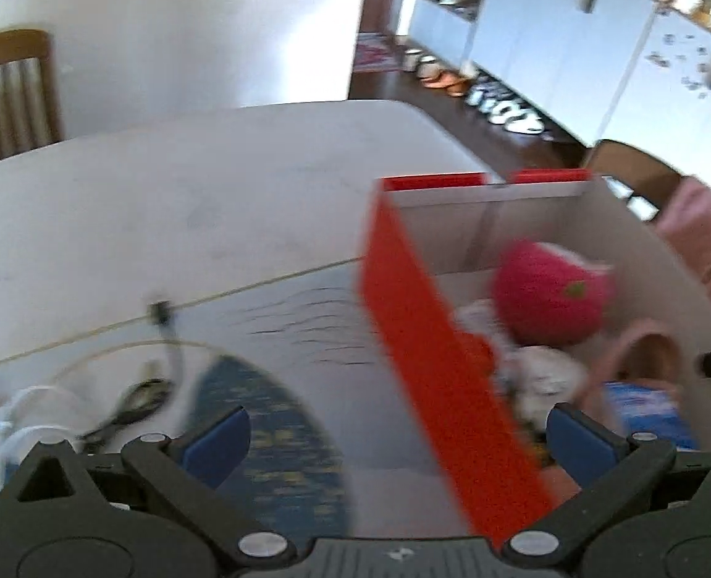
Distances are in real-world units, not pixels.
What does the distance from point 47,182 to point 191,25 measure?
0.811 m

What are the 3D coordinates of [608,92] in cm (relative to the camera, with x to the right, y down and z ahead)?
(110.9, -89.4, 171.6)

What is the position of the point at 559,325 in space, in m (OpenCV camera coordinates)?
(0.147, 0.026, 0.312)

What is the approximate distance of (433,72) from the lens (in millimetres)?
2478

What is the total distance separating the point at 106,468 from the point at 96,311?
0.978 feet

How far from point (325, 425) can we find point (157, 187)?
29.9cm

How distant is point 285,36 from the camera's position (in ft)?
3.797

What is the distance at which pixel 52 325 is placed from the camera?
316 millimetres

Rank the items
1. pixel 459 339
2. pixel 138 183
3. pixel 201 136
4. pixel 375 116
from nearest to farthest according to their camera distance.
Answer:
pixel 459 339, pixel 138 183, pixel 201 136, pixel 375 116

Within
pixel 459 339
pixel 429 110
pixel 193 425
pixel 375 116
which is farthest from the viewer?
pixel 429 110

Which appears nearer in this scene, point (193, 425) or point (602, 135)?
point (193, 425)

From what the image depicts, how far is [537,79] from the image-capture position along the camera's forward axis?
6.755 feet

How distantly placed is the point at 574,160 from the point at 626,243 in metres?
2.059

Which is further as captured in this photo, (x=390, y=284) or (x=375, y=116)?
(x=375, y=116)

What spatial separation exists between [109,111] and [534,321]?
121.0cm

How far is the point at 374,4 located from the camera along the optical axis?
275.6cm

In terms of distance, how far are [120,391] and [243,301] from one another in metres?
0.120

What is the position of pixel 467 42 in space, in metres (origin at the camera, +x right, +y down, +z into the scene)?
(0.626, -1.454, 2.391)

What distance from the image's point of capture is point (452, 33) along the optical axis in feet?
8.124

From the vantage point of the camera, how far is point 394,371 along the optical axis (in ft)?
1.104

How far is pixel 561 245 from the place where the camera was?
410 millimetres

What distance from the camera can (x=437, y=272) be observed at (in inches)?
15.61

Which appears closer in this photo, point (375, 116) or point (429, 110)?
point (375, 116)
